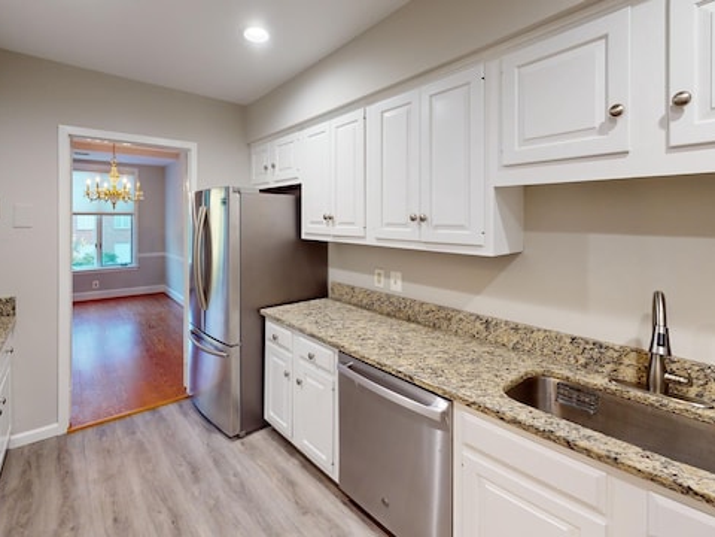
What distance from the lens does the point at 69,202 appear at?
8.63 feet

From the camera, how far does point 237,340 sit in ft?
8.78

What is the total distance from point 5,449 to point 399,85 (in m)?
3.14

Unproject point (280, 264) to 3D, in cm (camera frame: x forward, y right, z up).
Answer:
(287, -56, 3)

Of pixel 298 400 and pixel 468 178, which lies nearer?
pixel 468 178

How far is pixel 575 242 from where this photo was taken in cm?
183

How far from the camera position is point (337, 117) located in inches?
103

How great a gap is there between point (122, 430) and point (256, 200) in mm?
1908

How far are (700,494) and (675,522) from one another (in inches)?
4.9

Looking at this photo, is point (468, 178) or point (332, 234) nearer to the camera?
point (468, 178)

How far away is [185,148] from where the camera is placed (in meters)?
3.16

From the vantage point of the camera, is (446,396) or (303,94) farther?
(303,94)

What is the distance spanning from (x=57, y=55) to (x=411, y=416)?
3.06m

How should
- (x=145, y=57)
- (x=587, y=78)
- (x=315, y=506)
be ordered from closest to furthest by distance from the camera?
(x=587, y=78) → (x=315, y=506) → (x=145, y=57)

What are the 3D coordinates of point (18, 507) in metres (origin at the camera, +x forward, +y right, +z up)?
(1.92, -1.76, -1.24)

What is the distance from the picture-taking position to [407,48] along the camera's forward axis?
2.08 m

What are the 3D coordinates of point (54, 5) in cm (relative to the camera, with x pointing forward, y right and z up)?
(191, -155, 134)

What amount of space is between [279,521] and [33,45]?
311cm

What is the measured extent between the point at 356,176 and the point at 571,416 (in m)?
1.60

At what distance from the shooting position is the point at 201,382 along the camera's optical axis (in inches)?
117

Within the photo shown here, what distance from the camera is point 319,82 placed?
2682mm

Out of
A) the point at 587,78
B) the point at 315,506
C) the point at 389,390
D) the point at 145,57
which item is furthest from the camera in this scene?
the point at 145,57

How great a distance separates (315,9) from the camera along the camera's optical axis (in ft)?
6.83
